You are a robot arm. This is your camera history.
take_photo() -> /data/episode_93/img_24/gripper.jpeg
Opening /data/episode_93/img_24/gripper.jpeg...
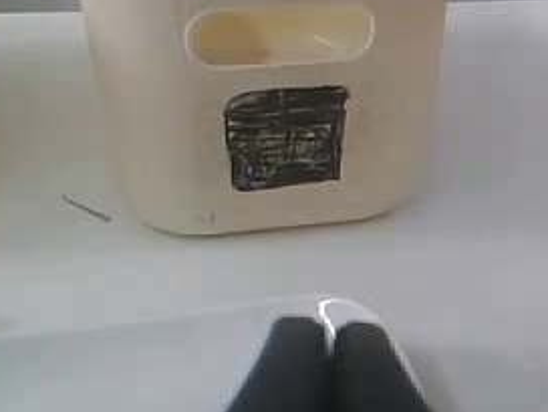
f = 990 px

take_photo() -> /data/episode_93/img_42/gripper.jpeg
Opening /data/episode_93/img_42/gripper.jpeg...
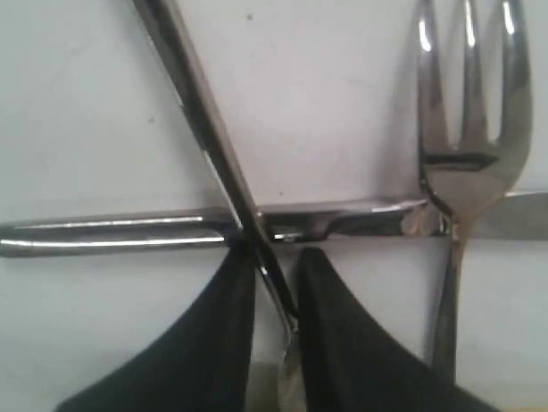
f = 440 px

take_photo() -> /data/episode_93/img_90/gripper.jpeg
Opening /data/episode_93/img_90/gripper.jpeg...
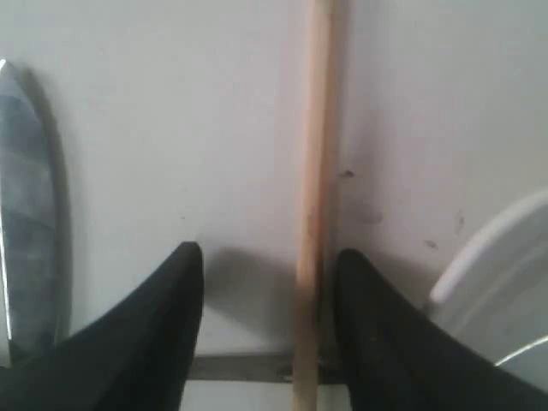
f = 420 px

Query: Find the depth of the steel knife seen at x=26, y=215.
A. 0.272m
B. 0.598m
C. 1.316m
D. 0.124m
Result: D
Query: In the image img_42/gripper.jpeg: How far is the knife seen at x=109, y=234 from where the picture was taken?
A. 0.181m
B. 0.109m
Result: B
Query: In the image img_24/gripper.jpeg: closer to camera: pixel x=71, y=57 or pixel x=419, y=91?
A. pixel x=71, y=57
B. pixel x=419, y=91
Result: B
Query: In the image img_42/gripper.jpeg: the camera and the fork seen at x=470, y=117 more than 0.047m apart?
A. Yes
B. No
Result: A
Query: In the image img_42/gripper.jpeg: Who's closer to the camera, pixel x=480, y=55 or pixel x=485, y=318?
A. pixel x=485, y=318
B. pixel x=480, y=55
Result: B
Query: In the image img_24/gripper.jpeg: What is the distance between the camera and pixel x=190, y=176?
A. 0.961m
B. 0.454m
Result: B
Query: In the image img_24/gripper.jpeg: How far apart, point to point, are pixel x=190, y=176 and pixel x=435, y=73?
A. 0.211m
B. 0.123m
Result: B
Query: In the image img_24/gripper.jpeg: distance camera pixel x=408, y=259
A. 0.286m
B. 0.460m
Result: B
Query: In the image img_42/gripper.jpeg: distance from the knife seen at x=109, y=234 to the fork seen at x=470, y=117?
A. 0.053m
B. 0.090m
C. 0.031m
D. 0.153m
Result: B
